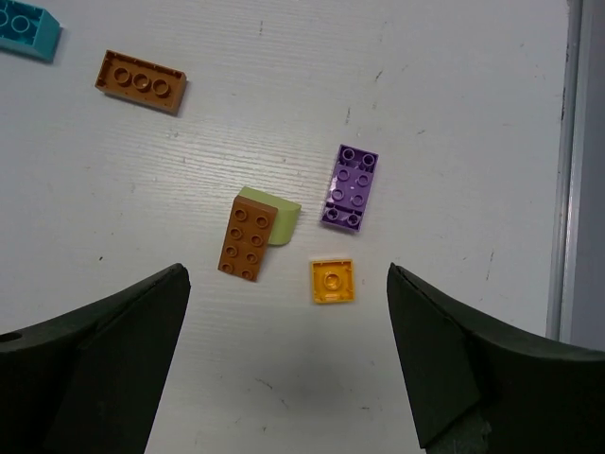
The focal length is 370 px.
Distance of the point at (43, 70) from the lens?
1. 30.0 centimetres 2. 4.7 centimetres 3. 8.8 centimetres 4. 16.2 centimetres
1.
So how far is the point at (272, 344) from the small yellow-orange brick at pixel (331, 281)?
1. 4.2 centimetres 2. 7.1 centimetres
2.
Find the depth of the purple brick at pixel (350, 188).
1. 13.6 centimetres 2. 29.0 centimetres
2.
